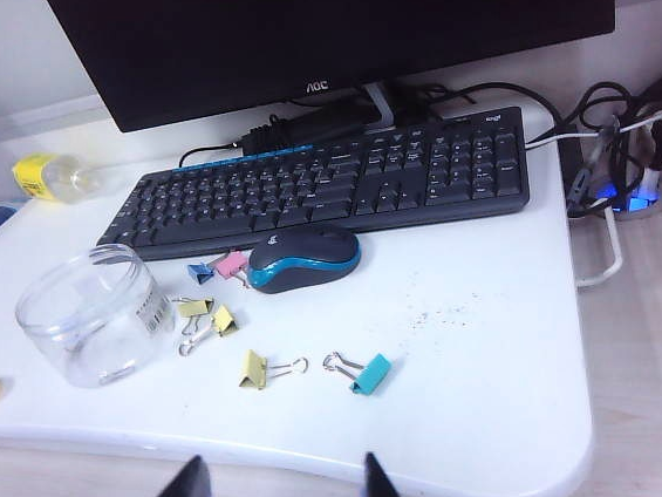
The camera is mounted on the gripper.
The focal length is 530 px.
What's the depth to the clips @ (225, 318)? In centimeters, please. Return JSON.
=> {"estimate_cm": 42.3}
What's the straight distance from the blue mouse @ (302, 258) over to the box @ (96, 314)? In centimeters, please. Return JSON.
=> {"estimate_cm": 15.6}
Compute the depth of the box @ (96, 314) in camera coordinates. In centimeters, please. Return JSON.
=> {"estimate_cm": 38.9}
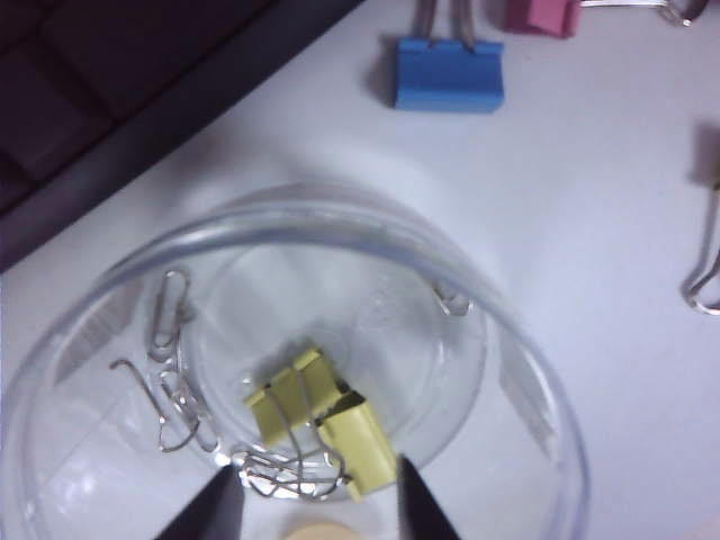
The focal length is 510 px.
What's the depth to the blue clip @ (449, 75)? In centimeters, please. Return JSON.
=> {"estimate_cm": 12.0}
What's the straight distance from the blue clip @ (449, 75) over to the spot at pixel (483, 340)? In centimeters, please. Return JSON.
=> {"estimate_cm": 7.1}
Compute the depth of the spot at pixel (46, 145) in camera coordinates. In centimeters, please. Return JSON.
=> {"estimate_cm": 10.3}
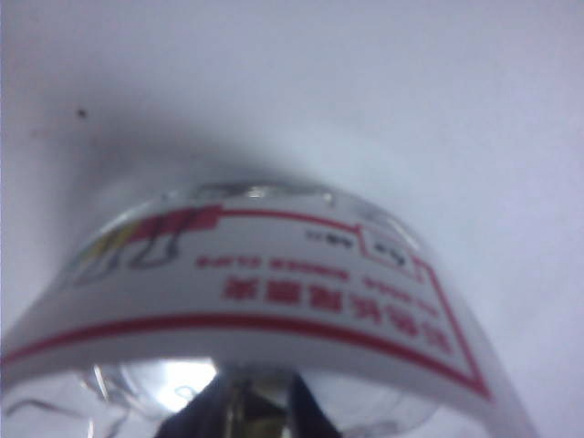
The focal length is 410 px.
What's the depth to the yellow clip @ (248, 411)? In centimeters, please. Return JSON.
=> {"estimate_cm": 10.2}
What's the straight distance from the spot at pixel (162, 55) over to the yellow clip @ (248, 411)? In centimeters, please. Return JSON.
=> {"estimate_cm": 8.2}
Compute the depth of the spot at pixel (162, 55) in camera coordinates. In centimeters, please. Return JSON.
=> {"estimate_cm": 6.4}
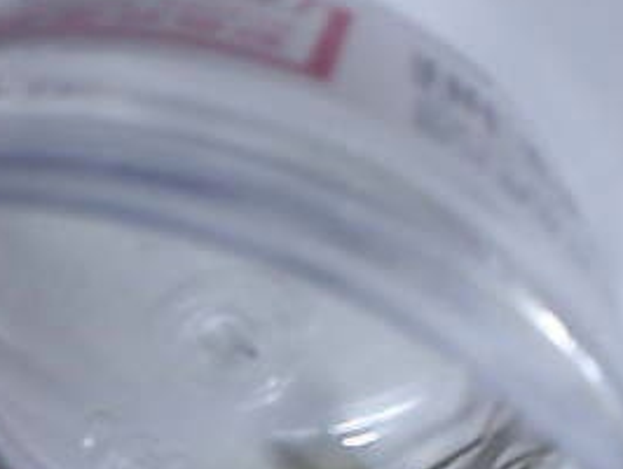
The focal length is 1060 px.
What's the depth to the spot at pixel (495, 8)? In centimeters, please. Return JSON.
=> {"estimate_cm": 11.6}
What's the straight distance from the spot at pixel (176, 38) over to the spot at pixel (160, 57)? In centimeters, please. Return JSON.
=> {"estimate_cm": 0.3}
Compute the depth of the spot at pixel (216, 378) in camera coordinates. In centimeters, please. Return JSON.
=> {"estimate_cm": 14.0}
